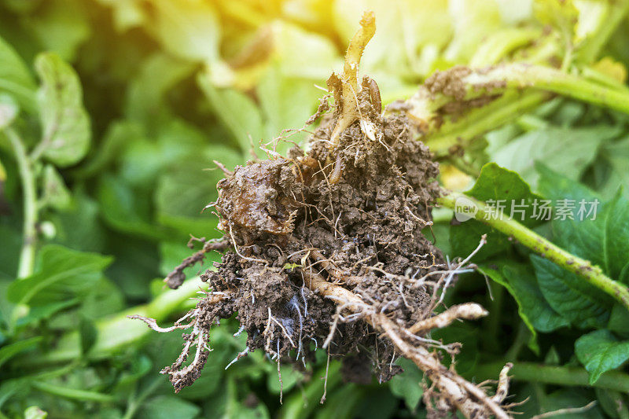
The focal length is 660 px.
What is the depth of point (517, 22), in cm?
44.1
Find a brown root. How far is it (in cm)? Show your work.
Pixel: (336, 255)
Edge pixels: (365, 16), (368, 378)
Apparent size = sqrt((368 - 365)^2 + (378 - 16)^2) = 362 px
Actual size ≈ 14.2 cm
Distance = focal length * actual size / apparent size = 660 * 14.2 / 362 = 25.9 cm
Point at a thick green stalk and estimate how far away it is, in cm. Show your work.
Pixel: (27, 204)
Edge pixels: (12, 129), (31, 273)
Apparent size = sqrt((31 - 12)^2 + (273 - 129)^2) = 145 px
Actual size ≈ 8.9 cm
Distance = focal length * actual size / apparent size = 660 * 8.9 / 145 = 40.5 cm
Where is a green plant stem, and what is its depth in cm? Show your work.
Pixel: (121, 327)
Edge pixels: (16, 362), (200, 288)
Apparent size = sqrt((200 - 16)^2 + (362 - 288)^2) = 198 px
Actual size ≈ 10.7 cm
Distance = focal length * actual size / apparent size = 660 * 10.7 / 198 = 35.7 cm
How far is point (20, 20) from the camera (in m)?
0.483
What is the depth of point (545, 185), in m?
0.328
